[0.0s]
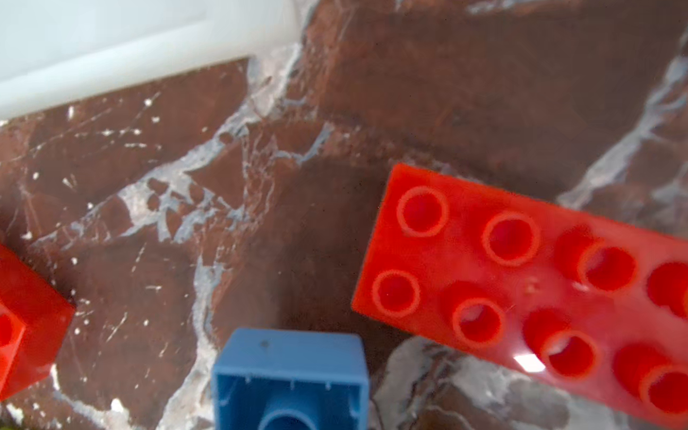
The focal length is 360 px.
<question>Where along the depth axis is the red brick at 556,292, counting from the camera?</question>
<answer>75 millimeters</answer>
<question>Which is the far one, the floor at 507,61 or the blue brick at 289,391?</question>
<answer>the floor</answer>
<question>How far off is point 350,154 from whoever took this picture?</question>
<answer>98 millimeters</answer>
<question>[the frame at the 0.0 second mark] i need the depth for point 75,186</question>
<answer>109 millimeters</answer>
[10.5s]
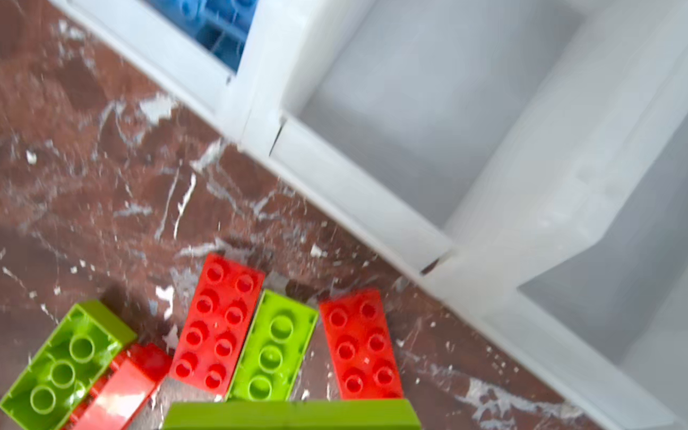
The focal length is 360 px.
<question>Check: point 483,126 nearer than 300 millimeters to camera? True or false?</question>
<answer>true</answer>
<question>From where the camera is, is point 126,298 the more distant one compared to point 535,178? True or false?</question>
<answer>true</answer>
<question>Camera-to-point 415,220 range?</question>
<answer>164 millimeters</answer>
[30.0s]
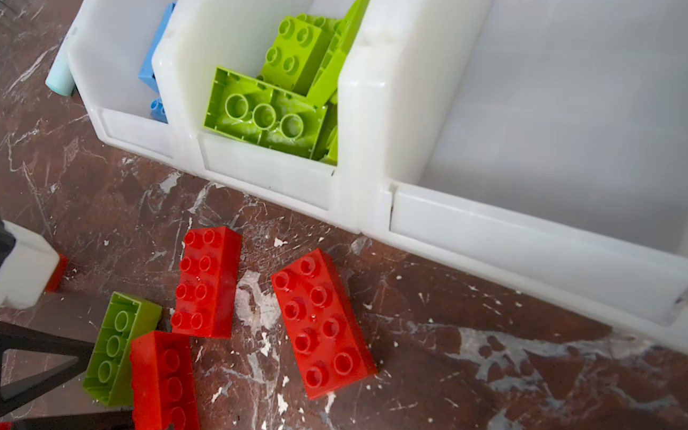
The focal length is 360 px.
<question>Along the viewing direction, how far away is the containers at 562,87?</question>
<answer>191 millimeters</answer>
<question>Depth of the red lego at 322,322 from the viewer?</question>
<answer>169 millimeters</answer>
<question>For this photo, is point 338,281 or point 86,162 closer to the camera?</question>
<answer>point 338,281</answer>
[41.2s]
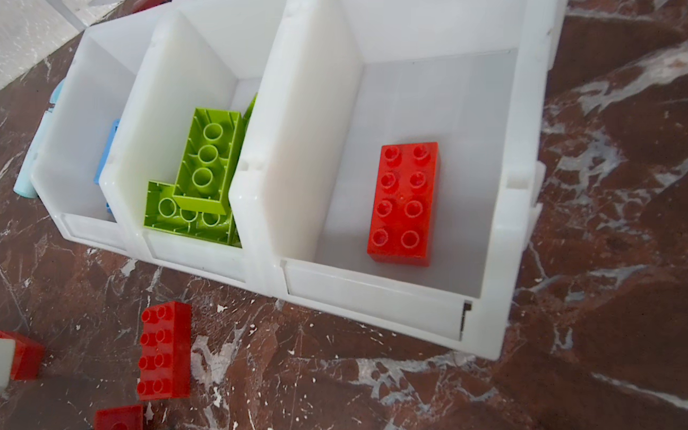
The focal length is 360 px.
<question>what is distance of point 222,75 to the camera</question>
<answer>304 millimeters</answer>
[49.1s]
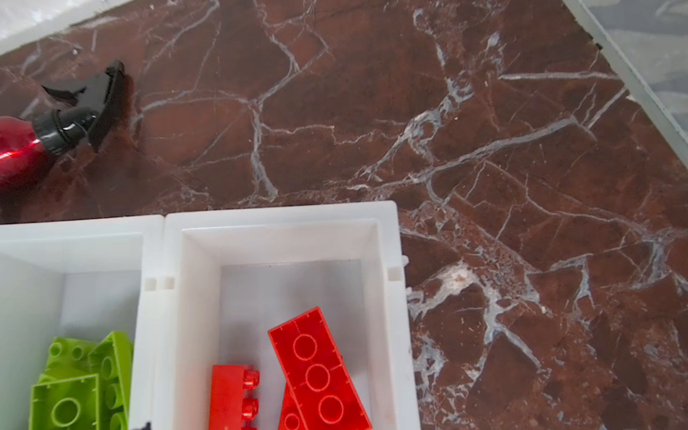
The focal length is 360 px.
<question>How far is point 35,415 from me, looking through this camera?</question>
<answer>154 millimeters</answer>
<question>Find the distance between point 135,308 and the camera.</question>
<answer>231 millimeters</answer>
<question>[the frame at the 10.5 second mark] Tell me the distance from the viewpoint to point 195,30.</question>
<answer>180 millimeters</answer>
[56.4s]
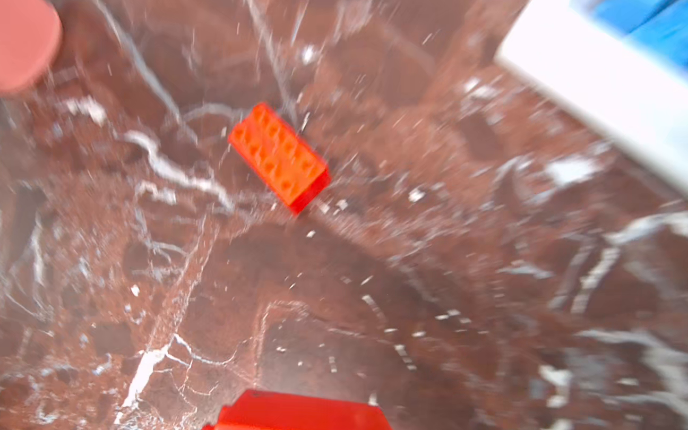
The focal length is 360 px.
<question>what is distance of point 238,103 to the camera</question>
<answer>257 millimeters</answer>
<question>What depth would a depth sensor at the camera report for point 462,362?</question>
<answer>189 millimeters</answer>
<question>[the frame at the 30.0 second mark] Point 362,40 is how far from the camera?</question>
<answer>141 millimeters</answer>
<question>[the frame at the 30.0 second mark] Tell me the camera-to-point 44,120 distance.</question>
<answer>380 millimeters</answer>
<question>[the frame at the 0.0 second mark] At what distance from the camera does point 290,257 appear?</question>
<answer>101 millimeters</answer>
